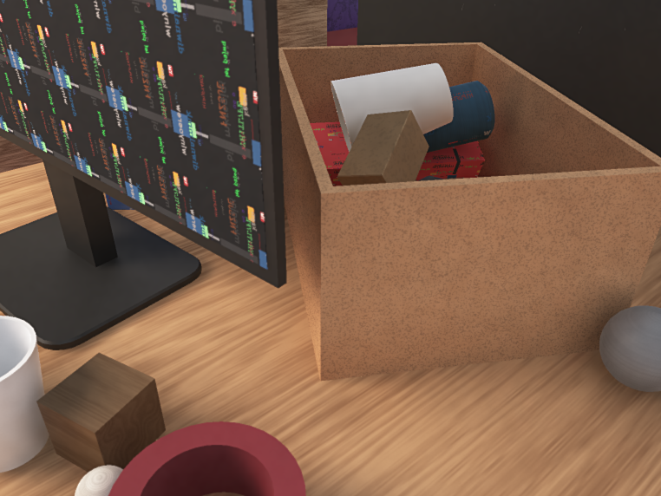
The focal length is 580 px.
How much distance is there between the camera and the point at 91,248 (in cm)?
56.9

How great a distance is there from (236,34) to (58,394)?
0.850ft

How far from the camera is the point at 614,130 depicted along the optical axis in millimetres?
478

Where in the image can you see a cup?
[394,95]

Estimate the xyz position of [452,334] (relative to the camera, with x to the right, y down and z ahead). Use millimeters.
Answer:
(98, 69, 464)

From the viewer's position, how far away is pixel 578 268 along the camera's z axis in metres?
0.447

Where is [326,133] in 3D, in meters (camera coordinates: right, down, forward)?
(-0.005, -0.133, 0.677)

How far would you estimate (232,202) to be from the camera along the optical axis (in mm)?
363

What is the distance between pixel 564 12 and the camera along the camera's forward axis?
793 mm

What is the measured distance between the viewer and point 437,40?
97.0 cm

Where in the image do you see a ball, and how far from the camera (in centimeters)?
(642, 348), 42.8 centimeters

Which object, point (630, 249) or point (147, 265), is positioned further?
point (147, 265)

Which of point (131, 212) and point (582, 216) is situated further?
point (131, 212)

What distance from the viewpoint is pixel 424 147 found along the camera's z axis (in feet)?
1.715

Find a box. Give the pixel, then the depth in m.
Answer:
(385, 150), 0.482 m

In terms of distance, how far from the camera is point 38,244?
615mm

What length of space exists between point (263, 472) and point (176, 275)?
0.271 m

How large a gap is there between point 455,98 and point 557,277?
0.249 meters

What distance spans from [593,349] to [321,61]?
442 millimetres

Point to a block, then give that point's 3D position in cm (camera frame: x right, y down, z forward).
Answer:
(102, 414), at (-14.5, 10.6, 36.9)
